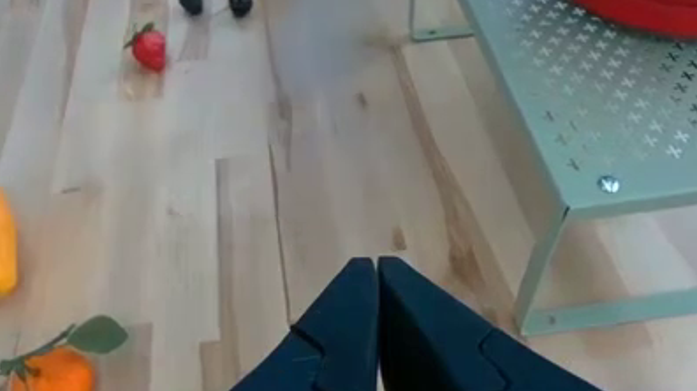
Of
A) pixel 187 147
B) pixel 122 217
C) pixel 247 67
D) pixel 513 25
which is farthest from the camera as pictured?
pixel 247 67

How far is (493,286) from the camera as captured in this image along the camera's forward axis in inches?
14.96

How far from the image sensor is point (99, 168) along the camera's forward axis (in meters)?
0.452

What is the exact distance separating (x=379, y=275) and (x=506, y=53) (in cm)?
25.3

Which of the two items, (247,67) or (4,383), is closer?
(4,383)

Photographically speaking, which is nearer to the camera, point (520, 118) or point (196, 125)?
point (520, 118)

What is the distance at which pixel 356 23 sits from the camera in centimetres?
55.8

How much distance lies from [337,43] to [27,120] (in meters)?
0.285

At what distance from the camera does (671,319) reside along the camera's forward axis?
0.363 meters

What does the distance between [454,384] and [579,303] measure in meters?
0.341

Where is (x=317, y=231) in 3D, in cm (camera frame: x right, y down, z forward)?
(-2.2, 2.6, 41.0)

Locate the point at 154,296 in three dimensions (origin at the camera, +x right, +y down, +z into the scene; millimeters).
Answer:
(-131, 68, 380)

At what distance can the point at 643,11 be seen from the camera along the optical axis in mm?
299

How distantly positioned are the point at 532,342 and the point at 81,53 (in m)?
0.474

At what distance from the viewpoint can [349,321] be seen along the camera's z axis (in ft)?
0.255

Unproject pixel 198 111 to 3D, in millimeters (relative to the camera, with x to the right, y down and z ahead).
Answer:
(-130, -72, 488)

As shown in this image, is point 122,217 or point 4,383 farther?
point 122,217

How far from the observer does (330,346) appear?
0.071 m

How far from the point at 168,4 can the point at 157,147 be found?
206 millimetres

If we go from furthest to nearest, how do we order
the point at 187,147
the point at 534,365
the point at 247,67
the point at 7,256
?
the point at 247,67, the point at 187,147, the point at 7,256, the point at 534,365

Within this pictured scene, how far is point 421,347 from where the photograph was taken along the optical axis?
0.244ft

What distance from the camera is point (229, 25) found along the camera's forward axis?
1.851ft

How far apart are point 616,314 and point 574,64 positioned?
16.4 cm
